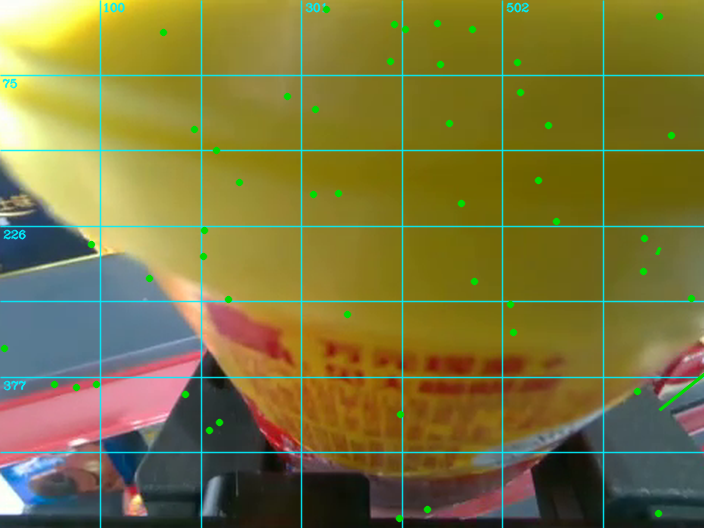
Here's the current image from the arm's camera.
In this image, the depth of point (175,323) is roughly thirty-two centimetres.
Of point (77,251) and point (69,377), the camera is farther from point (77,251).
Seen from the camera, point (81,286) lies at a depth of thirty-five centimetres.
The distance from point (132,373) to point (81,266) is twelve centimetres.
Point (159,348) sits thirty-one centimetres from the camera.
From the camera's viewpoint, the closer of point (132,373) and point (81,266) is point (132,373).
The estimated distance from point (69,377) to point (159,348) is five centimetres.
